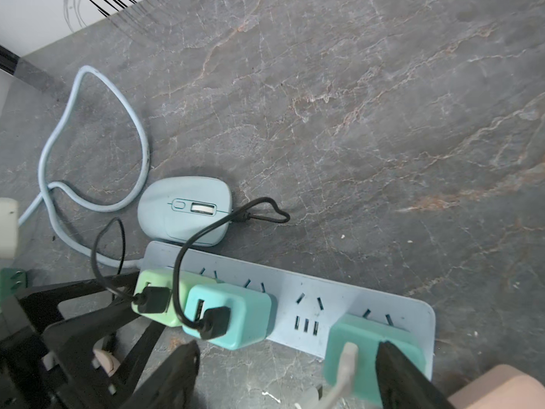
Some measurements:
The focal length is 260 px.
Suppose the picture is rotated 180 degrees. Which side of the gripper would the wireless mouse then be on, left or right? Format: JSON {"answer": "right"}
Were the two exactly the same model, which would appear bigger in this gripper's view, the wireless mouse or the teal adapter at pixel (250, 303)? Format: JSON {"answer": "the teal adapter"}
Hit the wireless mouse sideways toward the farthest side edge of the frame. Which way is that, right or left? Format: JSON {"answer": "right"}
